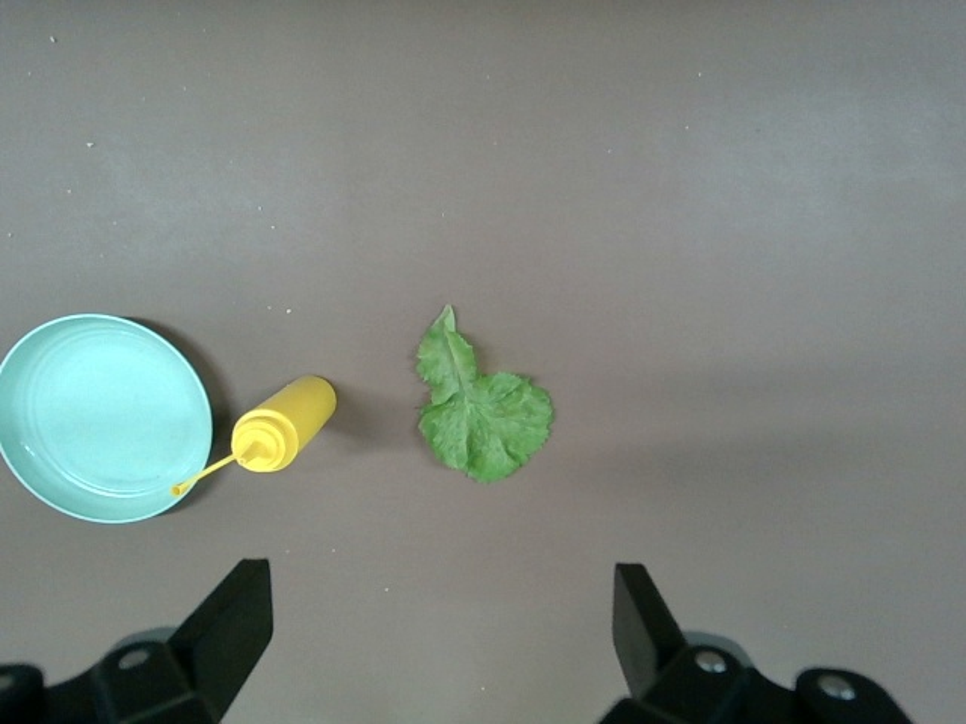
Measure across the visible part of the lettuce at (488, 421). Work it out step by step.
True size: about 14.6 cm
Opposite edges: (415, 356), (529, 458)
Apparent size = sqrt((529 - 415)^2 + (458 - 356)^2) = 153 px
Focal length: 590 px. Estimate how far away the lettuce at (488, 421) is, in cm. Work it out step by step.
Depth = focal length * true size / apparent size = 590 * 14.6 / 153 = 56.3 cm
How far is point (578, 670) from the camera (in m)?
0.60
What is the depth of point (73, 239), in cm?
52.7
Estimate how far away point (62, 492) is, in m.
0.55
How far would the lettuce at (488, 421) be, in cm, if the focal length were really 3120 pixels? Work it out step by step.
Depth = focal length * true size / apparent size = 3120 * 14.6 / 153 = 297.7 cm
